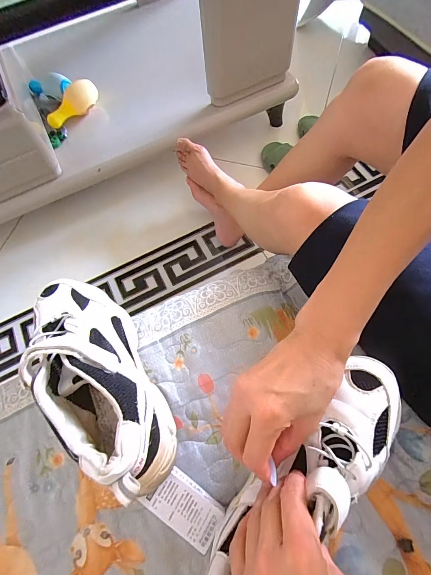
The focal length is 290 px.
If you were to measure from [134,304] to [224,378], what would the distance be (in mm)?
467

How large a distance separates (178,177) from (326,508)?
80.4cm

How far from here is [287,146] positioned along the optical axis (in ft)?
2.75

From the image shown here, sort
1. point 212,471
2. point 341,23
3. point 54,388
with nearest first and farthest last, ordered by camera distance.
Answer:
point 54,388 → point 212,471 → point 341,23

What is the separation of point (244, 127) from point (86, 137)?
454 millimetres

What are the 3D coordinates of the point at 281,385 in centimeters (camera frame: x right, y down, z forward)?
(4.8, 7.2, 21.1)

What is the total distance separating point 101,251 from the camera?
84.7cm

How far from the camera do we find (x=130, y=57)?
3.823 feet

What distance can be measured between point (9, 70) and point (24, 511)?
0.98m

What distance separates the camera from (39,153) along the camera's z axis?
648 mm

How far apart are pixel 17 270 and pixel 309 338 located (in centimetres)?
79.3

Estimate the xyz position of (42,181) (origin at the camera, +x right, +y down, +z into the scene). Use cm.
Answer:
(-41.7, -25.6, 69.8)

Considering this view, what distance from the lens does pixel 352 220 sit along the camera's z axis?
0.997ft

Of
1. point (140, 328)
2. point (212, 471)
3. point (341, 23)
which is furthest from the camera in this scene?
point (341, 23)

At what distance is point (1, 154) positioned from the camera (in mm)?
616

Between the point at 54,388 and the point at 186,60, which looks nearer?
the point at 54,388

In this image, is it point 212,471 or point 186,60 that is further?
point 186,60

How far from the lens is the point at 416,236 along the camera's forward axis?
22.0cm

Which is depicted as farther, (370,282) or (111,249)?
(111,249)

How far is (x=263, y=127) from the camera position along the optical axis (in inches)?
35.78

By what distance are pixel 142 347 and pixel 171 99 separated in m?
1.53

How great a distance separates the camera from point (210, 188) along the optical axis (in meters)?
0.73

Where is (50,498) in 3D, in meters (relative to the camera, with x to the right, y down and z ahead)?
(-0.167, 0.214, 0.292)
